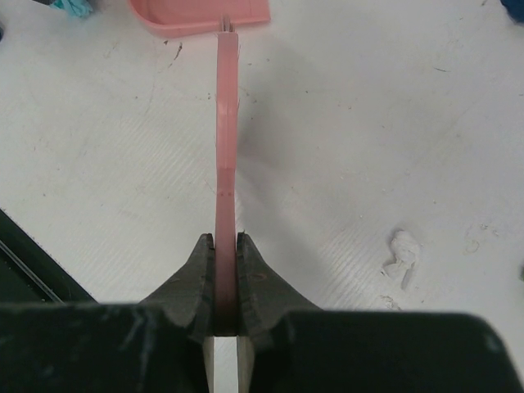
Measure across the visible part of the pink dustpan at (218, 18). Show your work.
Physical span: about 12.4 cm
Edge pixels: (139, 18), (269, 18)
Span in pixels = 269 - 139 = 130 px
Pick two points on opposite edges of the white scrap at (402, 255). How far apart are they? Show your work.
Physical span: about 3.8 cm
Edge pixels: (391, 278), (412, 236)
Span in pixels = sqrt((412 - 391)^2 + (278 - 236)^2) = 47 px
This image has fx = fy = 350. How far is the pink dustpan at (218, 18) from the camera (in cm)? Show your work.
Depth = focal length * physical span / span in pixels = 350 * 12.4 / 130 = 33.4 cm
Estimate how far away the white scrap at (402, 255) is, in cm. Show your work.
Depth = focal length * physical span / span in pixels = 350 * 3.8 / 47 = 28.3 cm
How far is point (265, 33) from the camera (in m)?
0.321
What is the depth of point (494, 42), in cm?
28.6
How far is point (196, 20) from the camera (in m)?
0.333
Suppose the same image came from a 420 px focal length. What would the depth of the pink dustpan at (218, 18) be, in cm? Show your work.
Depth = focal length * physical span / span in pixels = 420 * 12.4 / 130 = 40.1 cm
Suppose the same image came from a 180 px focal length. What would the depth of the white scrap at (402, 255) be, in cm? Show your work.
Depth = focal length * physical span / span in pixels = 180 * 3.8 / 47 = 14.6 cm
